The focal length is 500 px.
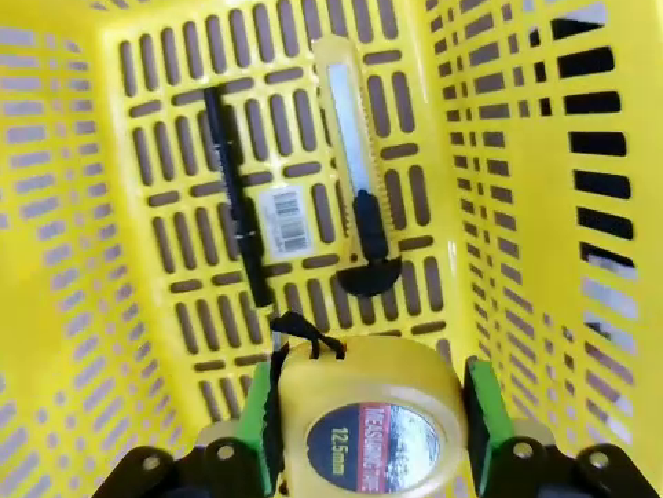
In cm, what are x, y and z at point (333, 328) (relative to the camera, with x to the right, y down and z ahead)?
(0.1, 4.7, 29.6)

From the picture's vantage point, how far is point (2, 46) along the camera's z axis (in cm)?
18.0

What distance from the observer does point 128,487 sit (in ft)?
0.29

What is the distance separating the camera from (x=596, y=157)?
0.13 metres

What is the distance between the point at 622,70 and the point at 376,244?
174 millimetres

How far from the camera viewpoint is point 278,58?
0.26 m

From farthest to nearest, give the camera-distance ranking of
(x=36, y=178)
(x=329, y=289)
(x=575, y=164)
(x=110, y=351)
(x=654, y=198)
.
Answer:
(x=329, y=289) > (x=110, y=351) > (x=36, y=178) > (x=575, y=164) > (x=654, y=198)

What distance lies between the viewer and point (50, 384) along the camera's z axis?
0.633 feet

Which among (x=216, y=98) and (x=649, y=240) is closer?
(x=649, y=240)

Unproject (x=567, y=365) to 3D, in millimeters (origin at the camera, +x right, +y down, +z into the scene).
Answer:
(89, 45, 172)

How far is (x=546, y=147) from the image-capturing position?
0.514 feet

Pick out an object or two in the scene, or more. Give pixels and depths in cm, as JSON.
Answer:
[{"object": "basket", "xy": [575, 95], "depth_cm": 13.5}, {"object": "utility knife", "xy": [358, 183], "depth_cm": 26.5}, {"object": "tape measure", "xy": [366, 432], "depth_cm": 12.4}]

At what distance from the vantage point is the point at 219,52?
0.26m

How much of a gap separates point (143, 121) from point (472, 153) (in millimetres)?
183

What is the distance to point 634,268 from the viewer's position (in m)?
0.12

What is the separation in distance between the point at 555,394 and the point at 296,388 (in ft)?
0.40

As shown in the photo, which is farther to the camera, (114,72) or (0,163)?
(114,72)

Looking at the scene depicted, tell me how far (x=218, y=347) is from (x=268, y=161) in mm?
118
